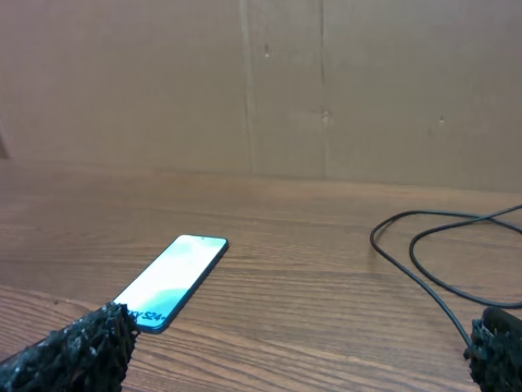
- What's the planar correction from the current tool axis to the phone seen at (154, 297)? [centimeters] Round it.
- Shift 16 centimeters left and 18 centimeters down.
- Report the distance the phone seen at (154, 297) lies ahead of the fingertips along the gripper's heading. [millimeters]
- 219 millimeters or so.
